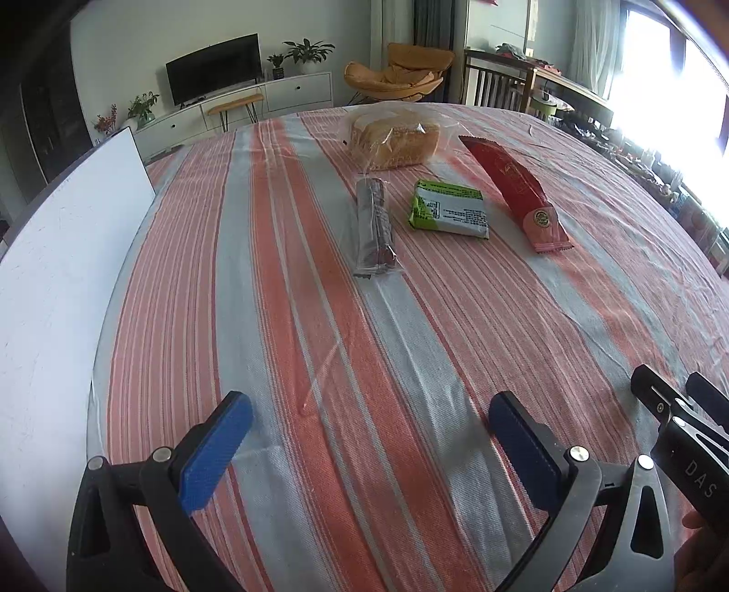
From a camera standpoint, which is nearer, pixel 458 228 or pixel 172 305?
pixel 172 305

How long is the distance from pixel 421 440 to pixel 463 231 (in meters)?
0.133

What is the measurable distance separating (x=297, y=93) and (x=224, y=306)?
2644 mm

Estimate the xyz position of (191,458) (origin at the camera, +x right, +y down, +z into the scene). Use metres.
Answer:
(-0.052, 0.042, 0.062)

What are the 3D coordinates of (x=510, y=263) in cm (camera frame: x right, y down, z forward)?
(9.2, -3.3, 16.4)

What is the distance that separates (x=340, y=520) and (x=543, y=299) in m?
0.158

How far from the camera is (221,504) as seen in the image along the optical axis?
0.277 feet

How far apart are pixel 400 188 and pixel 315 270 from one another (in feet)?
0.370

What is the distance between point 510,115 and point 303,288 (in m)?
0.642

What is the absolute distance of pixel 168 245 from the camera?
18.1 centimetres

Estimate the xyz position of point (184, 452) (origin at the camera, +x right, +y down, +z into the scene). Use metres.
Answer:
(-0.055, 0.042, 0.063)

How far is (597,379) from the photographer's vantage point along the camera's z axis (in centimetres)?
11.5

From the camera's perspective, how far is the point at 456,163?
0.251 meters

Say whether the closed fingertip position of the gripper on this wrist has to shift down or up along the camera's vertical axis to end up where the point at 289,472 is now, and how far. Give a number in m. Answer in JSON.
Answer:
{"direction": "down", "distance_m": 0.028}

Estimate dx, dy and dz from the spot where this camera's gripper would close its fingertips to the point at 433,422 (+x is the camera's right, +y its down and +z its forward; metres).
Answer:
(0.027, 0.010, -0.022)

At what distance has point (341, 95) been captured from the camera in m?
2.008

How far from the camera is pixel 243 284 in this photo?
0.504 ft

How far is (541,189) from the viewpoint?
17.1 centimetres

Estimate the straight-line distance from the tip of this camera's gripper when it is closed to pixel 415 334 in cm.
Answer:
3.4

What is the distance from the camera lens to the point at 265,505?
8.7 cm

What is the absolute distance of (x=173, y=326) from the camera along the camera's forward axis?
0.446 feet

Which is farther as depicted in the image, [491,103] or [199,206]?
[491,103]

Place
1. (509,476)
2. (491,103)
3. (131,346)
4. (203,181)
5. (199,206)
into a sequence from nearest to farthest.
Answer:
(509,476), (131,346), (199,206), (203,181), (491,103)

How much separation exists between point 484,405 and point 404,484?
49mm

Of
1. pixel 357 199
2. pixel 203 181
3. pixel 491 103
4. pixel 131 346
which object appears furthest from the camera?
pixel 491 103

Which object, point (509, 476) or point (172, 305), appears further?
point (172, 305)

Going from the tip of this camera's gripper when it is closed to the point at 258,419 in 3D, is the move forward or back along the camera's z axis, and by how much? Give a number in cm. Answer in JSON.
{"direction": "back", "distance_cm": 2.2}
